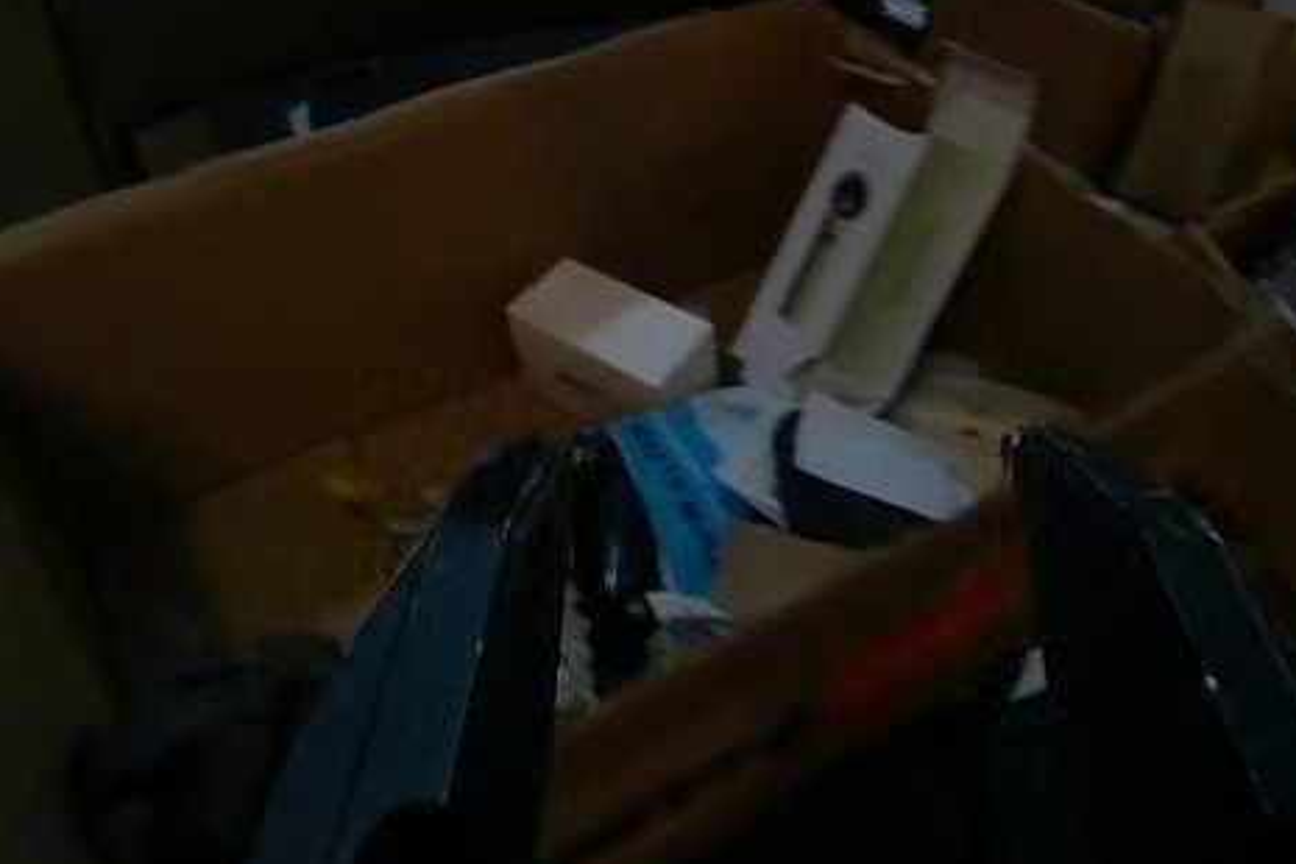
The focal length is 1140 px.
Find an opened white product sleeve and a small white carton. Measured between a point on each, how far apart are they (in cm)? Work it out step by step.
Opened white product sleeve: at (893, 252), depth ≈ 52.1 cm
Small white carton: at (617, 341), depth ≈ 55.2 cm
Difference across the image ≈ 13.5 cm
Depth difference = 55.2 − 52.1 = 3.1 cm
Total distance = √(difference across the image² + depth difference²) = √(13.5² + 3.1²) = 13.9 cm
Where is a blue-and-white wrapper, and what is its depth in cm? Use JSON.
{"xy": [687, 494], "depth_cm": 50.2}
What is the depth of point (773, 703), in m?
0.36
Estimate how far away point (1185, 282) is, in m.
0.44
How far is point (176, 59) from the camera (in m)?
0.53
